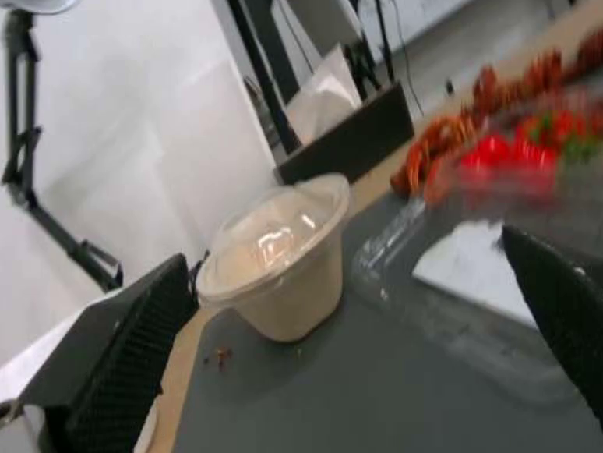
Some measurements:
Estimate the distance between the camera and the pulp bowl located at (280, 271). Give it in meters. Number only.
0.250

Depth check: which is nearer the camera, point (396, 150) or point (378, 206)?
point (378, 206)

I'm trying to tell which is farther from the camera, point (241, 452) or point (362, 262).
point (362, 262)

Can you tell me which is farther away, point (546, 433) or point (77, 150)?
point (77, 150)

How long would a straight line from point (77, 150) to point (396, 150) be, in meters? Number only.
0.533

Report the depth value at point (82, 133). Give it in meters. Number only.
0.638

